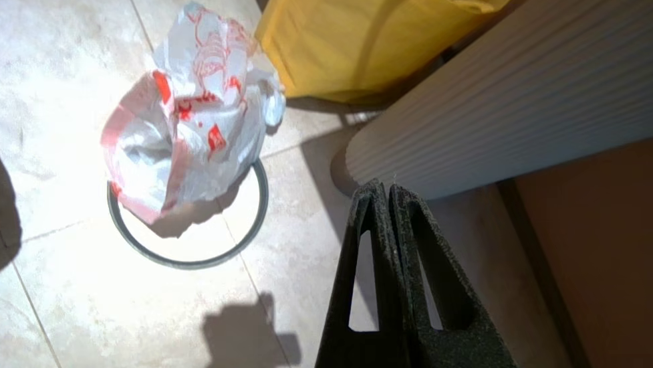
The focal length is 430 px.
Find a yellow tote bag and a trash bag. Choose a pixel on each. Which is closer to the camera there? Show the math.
Yellow tote bag: pixel (355, 27), depth: about 58.4 cm
Trash bag: pixel (195, 114), depth: about 42.0 cm
Depths: 42.0 < 58.4
Closer to the camera: trash bag
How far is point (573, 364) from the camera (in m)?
0.967
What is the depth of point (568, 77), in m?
0.341
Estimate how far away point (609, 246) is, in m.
0.781
